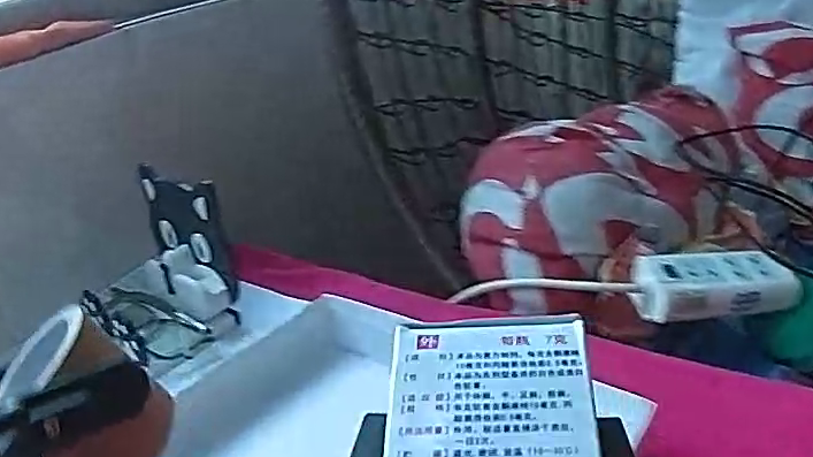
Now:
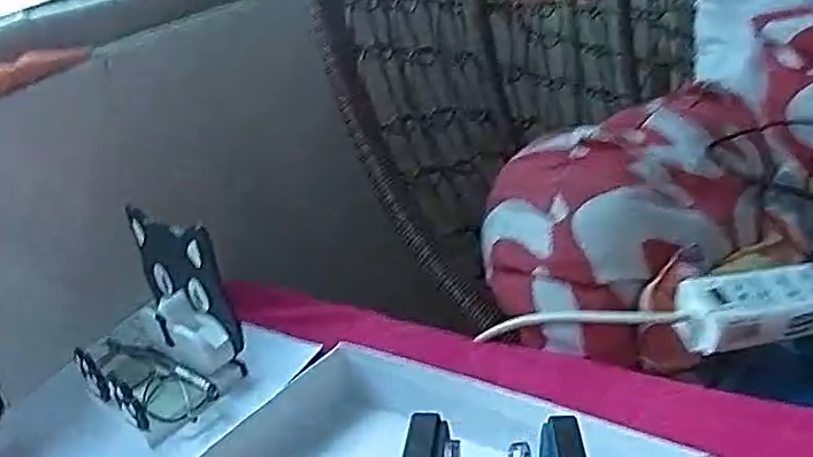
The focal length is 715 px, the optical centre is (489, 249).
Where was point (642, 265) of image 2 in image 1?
[602, 241]
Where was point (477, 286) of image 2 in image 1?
[454, 254]
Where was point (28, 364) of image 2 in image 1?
[38, 301]
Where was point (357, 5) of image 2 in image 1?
out of view
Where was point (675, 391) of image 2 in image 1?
[627, 355]
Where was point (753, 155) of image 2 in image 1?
[721, 155]
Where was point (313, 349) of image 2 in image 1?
[300, 304]
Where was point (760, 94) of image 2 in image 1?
[732, 100]
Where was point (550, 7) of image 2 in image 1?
[539, 9]
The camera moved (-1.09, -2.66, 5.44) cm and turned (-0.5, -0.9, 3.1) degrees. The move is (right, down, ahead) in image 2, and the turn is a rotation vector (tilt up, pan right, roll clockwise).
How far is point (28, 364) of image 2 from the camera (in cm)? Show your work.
Same point in image 1: (38, 301)
Lens distortion: too large to triangulate
Depth by eye ≈ 49.7 cm
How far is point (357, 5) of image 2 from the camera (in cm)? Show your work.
Same point in image 1: out of view, so can't triangulate
Depth by eye ≈ 55.0 cm
